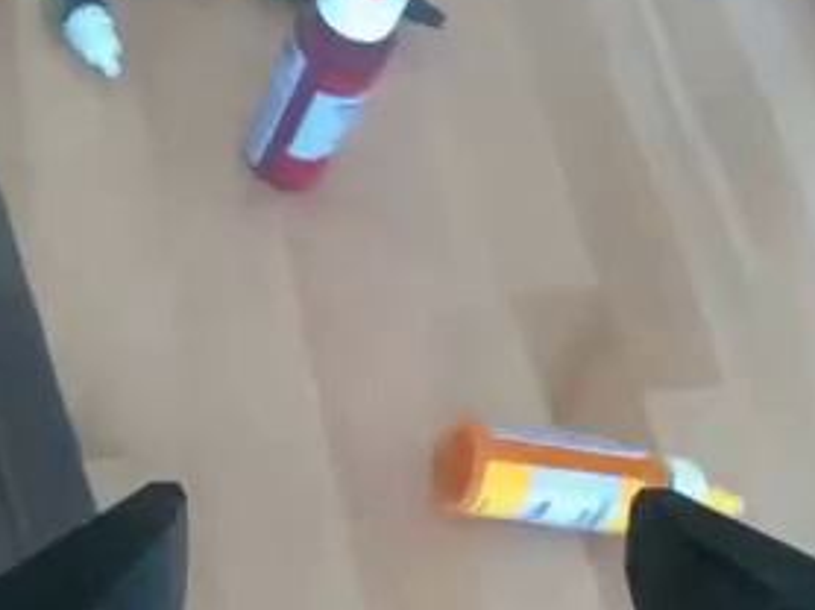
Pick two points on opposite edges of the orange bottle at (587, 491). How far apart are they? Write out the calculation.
Actual size ≈ 3.3 cm
Opposite edges: (583, 530), (595, 437)
Apparent size = √((595 − 583)² + (530 − 437)²) = 94 px
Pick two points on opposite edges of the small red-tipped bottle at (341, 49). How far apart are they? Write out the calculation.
Actual size ≈ 3.1 cm
Opposite edges: (296, 27), (380, 69)
Apparent size = √((380 − 296)² + (69 − 27)²) = 94 px
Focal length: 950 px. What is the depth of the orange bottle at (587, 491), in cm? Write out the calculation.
Depth = focal length × actual size ÷ apparent size = 950 × 3.3 ÷ 94 = 33.4 cm
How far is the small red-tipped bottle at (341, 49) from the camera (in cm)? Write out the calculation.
Depth = focal length × actual size ÷ apparent size = 950 × 3.1 ÷ 94 = 31.3 cm
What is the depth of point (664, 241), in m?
0.43
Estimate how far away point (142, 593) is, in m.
0.09
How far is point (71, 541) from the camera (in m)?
0.09
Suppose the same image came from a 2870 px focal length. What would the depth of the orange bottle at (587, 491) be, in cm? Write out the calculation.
Depth = focal length × actual size ÷ apparent size = 2870 × 3.3 ÷ 94 = 100.8 cm
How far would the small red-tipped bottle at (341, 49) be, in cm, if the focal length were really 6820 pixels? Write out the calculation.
Depth = focal length × actual size ÷ apparent size = 6820 × 3.1 ÷ 94 = 224.9 cm
